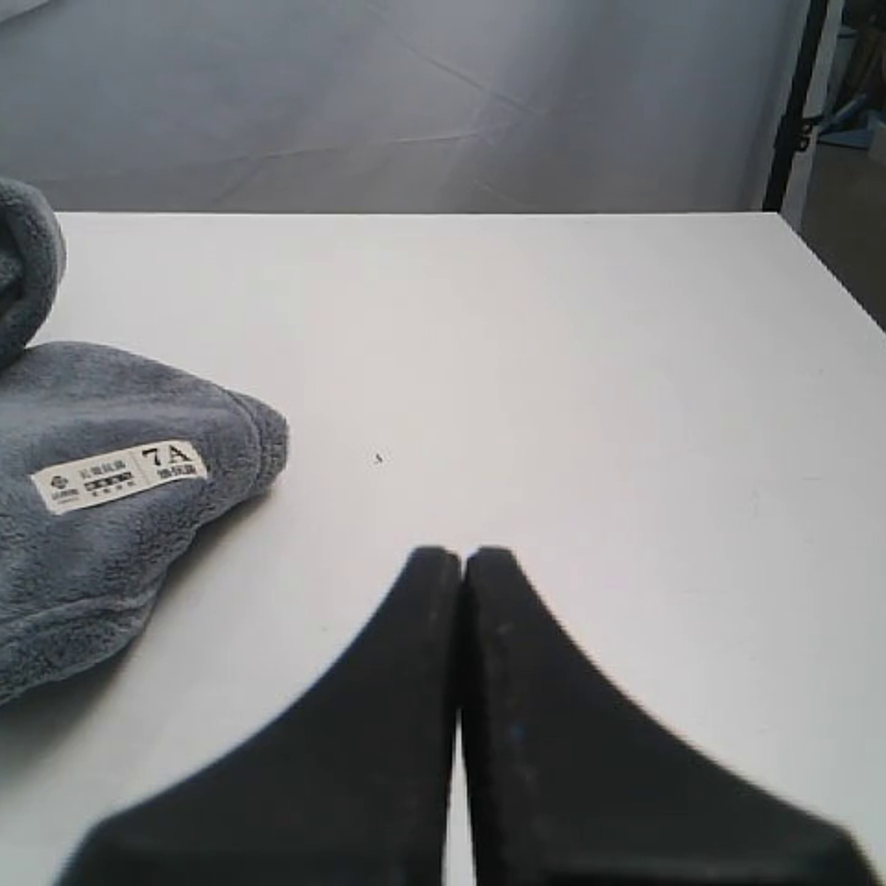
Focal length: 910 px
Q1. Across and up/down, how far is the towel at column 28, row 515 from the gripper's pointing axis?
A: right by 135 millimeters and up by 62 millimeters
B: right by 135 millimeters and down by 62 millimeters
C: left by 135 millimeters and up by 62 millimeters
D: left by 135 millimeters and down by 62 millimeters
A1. D

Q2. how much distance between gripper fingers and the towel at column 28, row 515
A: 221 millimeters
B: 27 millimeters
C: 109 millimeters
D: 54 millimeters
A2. A

